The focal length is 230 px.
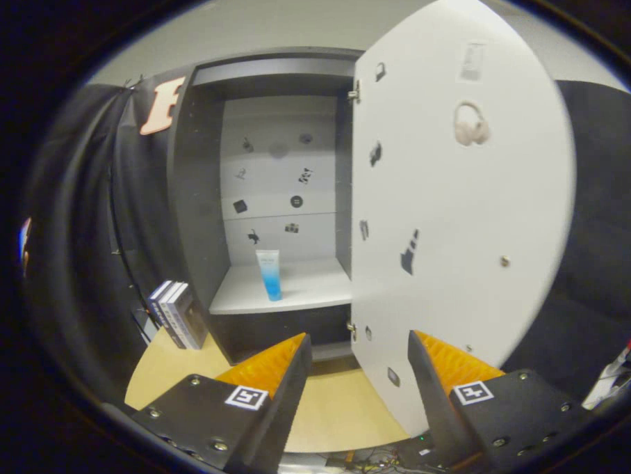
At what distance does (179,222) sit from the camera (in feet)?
1.241

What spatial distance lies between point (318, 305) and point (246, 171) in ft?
1.595

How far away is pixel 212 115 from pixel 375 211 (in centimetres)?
53.7

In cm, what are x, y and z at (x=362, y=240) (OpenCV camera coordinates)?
(8.1, 0.7, 38.8)

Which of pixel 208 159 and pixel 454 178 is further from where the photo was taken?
pixel 208 159

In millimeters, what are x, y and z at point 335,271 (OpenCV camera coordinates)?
(53, 110, 624)

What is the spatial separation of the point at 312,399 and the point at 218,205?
0.679m

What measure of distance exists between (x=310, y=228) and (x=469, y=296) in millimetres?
597

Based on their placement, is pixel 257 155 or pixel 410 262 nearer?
pixel 410 262

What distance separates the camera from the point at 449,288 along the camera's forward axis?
0.175 m

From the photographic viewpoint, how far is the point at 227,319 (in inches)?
21.93

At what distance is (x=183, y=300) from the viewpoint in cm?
65.5

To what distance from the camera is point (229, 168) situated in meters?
0.641

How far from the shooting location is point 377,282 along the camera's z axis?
0.339 metres

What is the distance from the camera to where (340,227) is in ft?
2.109

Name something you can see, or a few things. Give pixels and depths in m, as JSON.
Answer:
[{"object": "open cabinet", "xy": [202, 197], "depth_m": 0.502}, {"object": "table", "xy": [334, 413], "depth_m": 0.419}]

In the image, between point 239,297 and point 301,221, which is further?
point 301,221

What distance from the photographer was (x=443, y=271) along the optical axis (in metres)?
0.184
